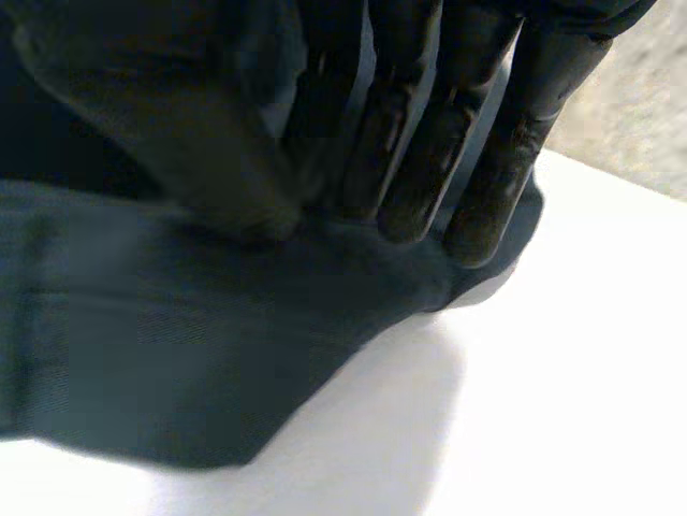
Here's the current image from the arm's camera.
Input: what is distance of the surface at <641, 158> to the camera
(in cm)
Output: The surface at <641, 158> sits about 57.8 centimetres away.
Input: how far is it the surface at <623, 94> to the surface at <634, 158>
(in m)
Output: My estimate is 0.089 metres.
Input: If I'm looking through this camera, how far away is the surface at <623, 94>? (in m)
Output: Roughly 0.570 metres.
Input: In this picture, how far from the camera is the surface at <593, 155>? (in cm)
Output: Maybe 61.0 centimetres.
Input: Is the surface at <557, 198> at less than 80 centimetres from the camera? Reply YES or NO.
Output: YES.
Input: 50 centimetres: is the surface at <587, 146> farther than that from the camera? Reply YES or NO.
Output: YES.
